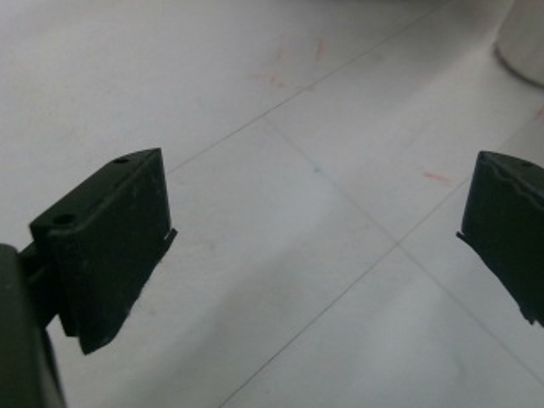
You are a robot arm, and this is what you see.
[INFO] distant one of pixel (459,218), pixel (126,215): Pixel (459,218).
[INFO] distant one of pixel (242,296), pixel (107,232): Pixel (242,296).
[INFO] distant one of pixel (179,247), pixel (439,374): Pixel (179,247).
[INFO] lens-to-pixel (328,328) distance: 0.138 meters.
